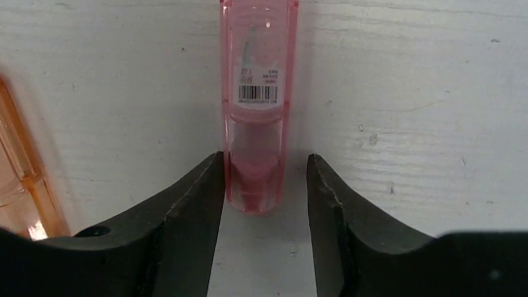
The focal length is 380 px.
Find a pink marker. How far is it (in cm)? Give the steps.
Location: (258, 3)
Edges: (221, 47), (294, 47)
Span in pixels = 294 - 221 = 73 px
Real span ≈ 2.6 cm
Depth = focal length · real span / span in pixels = 380 · 2.6 / 73 = 13.5 cm
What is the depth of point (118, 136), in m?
0.147
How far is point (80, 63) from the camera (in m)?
0.141
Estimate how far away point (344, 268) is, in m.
0.066
